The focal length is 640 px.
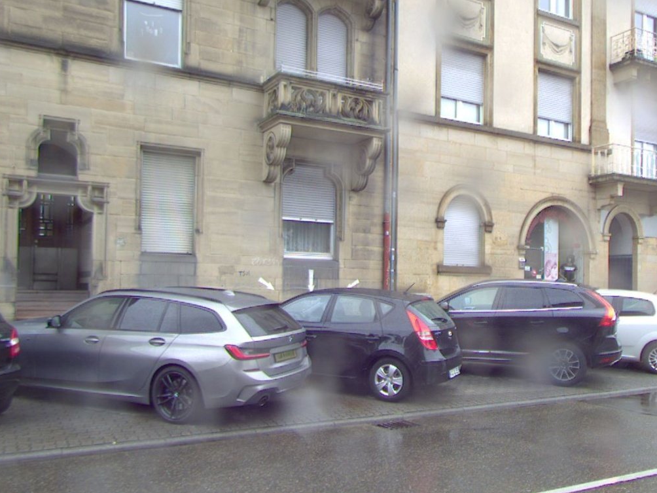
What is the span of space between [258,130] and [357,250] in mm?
3563

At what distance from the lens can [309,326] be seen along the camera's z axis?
7958 millimetres

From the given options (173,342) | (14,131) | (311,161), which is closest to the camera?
(173,342)

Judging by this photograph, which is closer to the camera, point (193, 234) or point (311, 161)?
point (193, 234)

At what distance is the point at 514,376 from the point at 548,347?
0.75 metres

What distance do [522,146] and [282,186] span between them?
746cm

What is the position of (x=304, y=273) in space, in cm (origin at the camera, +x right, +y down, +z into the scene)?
(-53, 60, 1501)

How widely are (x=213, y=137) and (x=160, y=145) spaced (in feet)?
3.62

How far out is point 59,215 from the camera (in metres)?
15.4

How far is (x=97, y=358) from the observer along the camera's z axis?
25.8ft

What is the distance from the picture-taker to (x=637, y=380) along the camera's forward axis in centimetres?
1056

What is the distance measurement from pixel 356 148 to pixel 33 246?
769 centimetres

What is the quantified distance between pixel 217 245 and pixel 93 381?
634cm

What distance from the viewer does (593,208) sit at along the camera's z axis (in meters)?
19.4

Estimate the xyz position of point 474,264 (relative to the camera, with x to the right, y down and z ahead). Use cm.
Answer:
(393, 45, 1714)

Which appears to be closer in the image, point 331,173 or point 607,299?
point 607,299

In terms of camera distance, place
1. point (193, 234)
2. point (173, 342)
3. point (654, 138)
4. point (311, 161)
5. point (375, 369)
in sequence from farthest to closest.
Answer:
point (654, 138) > point (311, 161) > point (193, 234) > point (375, 369) > point (173, 342)

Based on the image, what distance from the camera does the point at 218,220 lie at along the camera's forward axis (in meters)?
14.1

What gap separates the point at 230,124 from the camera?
1431cm

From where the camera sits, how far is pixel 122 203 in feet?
43.4

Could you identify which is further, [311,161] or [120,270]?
[311,161]

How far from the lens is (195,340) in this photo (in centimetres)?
739

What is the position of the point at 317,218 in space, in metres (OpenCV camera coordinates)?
(-0.25, -0.66, 15.83)
